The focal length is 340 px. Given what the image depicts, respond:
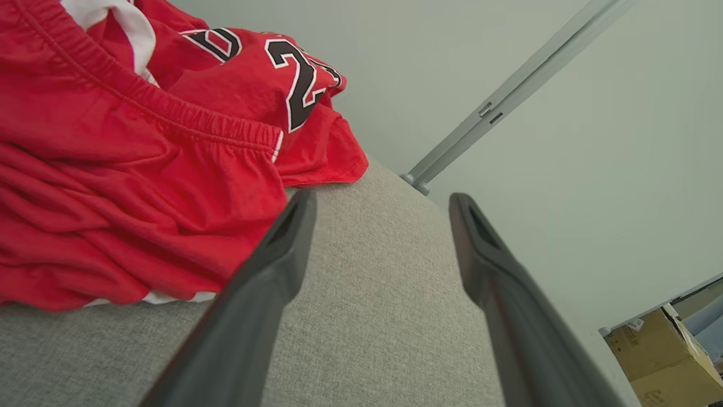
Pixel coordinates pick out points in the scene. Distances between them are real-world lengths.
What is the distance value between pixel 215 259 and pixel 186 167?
0.179 ft

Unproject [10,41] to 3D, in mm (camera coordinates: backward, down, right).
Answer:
(-130, -66, -145)

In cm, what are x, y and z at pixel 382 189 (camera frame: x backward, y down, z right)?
(-38.6, -1.6, 2.4)

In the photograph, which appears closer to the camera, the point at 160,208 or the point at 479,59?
the point at 160,208

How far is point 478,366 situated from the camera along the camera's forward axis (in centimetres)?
29.5

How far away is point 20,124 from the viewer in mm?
126

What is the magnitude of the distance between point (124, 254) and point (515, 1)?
659 millimetres

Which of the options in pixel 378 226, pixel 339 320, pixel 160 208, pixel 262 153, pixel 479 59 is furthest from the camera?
pixel 479 59

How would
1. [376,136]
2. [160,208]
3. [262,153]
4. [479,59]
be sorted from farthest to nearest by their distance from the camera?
1. [376,136]
2. [479,59]
3. [262,153]
4. [160,208]

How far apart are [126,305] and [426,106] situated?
0.641 m

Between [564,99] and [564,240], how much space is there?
1.313 feet

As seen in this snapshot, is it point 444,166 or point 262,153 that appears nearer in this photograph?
point 262,153

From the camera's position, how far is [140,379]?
14.8 cm

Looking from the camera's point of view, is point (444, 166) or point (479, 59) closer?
point (479, 59)

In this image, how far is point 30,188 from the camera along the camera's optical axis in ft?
0.411

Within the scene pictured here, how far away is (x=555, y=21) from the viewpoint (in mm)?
564

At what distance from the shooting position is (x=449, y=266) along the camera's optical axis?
36.8cm

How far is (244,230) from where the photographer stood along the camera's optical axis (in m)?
0.176

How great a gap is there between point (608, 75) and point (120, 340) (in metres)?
0.823

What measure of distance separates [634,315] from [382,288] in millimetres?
1160

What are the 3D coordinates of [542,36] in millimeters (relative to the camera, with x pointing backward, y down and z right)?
(-584, -306, 332)

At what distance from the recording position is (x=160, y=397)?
5.6cm

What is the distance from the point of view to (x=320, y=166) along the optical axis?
12.18 inches
